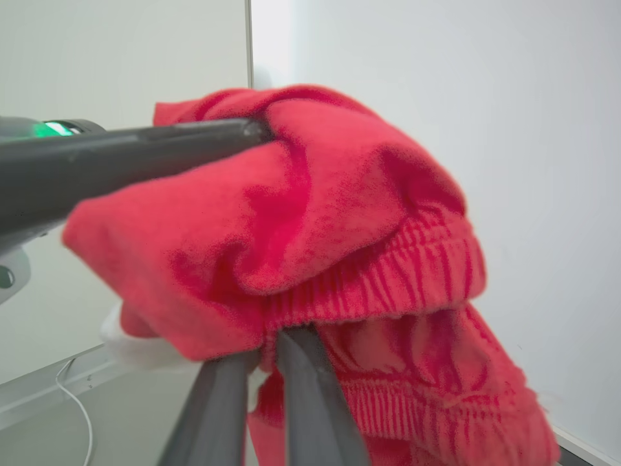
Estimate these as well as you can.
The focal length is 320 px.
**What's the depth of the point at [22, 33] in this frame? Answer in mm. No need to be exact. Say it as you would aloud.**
Four hundred ninety-three millimetres.

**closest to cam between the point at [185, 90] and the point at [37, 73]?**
The point at [37, 73].

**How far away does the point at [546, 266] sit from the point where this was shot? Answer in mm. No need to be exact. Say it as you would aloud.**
Five hundred seventy millimetres.

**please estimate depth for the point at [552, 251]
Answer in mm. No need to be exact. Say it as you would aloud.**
Five hundred sixty-one millimetres.

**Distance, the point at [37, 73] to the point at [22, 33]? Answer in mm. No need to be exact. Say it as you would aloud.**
Sixty-four millimetres.

